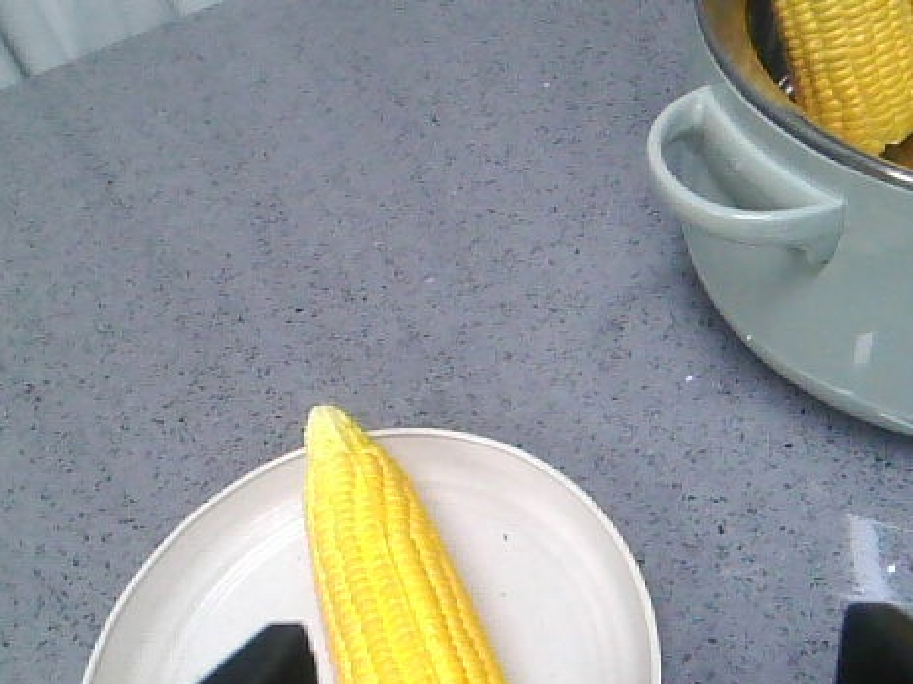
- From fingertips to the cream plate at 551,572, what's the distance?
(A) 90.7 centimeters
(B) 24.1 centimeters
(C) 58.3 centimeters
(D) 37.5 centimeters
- (B) 24.1 centimeters
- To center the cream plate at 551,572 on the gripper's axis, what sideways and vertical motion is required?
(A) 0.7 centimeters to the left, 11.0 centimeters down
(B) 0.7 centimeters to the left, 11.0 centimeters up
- (A) 0.7 centimeters to the left, 11.0 centimeters down
